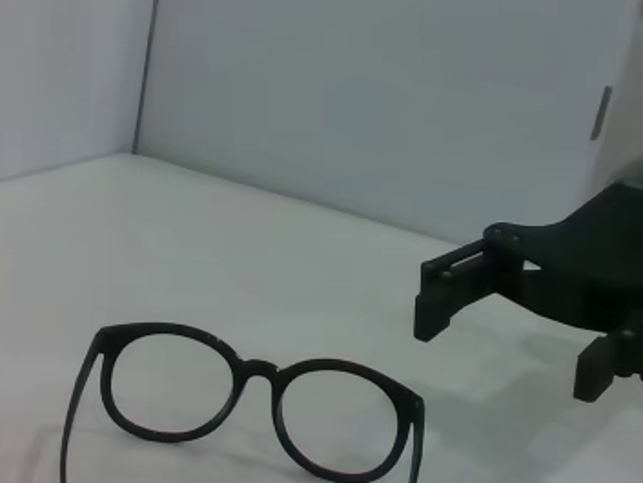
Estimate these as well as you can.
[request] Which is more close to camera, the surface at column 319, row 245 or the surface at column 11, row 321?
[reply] the surface at column 11, row 321
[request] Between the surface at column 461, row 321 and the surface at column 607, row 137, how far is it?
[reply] around 0.261 m
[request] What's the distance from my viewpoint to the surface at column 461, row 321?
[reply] around 0.733 m
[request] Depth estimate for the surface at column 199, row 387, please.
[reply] around 0.554 m
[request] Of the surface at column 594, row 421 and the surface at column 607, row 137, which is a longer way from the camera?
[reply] the surface at column 607, row 137
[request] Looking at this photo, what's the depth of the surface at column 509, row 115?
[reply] around 0.891 m
